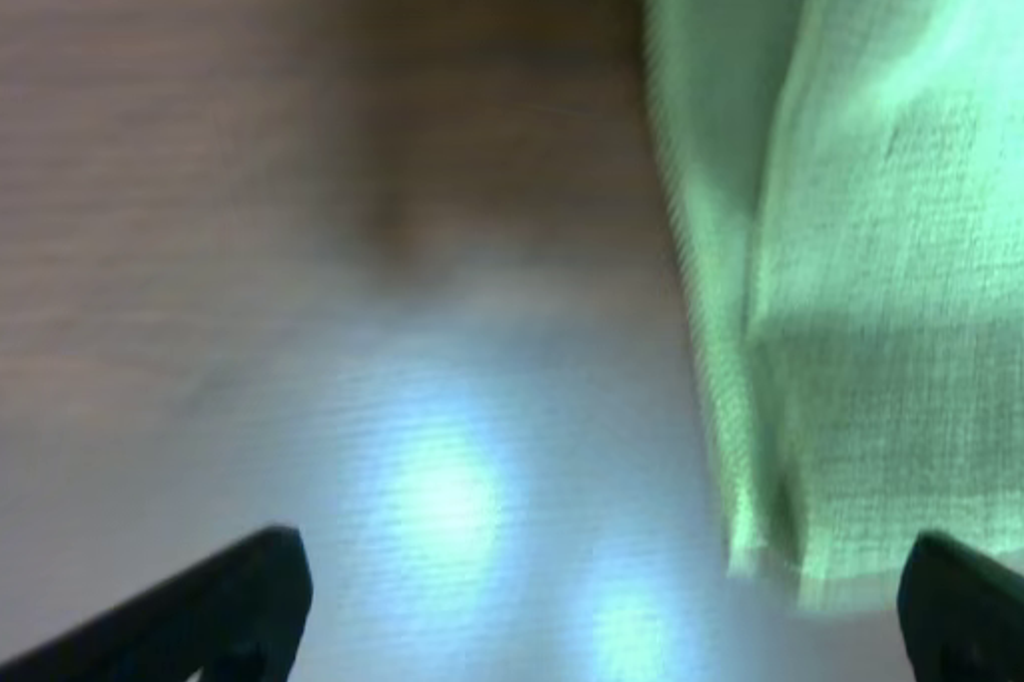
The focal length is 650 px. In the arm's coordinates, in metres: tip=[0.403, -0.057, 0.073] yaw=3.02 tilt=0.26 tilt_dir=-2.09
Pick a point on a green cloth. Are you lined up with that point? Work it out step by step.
Green cloth: pixel (945, 134)
Where the gripper would land: (562, 388)
Gap right in the picture ≈ 0.090 m
Gap up in the picture ≈ 0.067 m
Picture right, in the arm's axes = (cos(yaw), sin(yaw)) = (cos(3.02), sin(3.02)) = (-0.993, 0.121)
Picture up, in the arm's axes = (-sin(yaw), cos(yaw)) = (-0.121, -0.993)
Move = gap right · picture right + gap up · picture up = 0.090 · (-0.993, 0.121) + 0.067 · (-0.121, -0.993) = (-0.097, -0.056) m
New position = tip + move = (0.403, -0.057) + (-0.097, -0.056) = (0.306, -0.113) m
Distance to move = √((-0.097)² + (-0.056)²) = 0.112 m
Lined up (within 0.02 m)? 0.112 ≥ 0.02, so no
